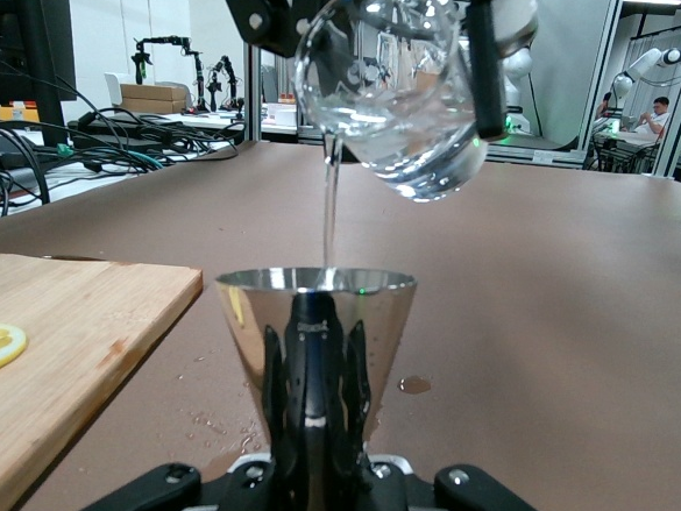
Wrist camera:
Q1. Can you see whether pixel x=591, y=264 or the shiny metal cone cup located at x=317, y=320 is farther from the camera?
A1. pixel x=591, y=264

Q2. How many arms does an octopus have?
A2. An octopus has eight arms.

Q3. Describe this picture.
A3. Clear liquid is being poured from a round glass vessel into a shiny metal cone-shaped cup above a brown table, with a wooden board at the left and robot arms in the background.

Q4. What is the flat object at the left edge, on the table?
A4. It is a light wooden cutting board.

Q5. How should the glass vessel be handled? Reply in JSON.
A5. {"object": "glass vessel", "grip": "firm but gentle", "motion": "tilt slowly and steadily", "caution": "fragile and holds liquid, so avoid knocks and spills"}

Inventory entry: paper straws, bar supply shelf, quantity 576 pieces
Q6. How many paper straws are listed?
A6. 576 pieces

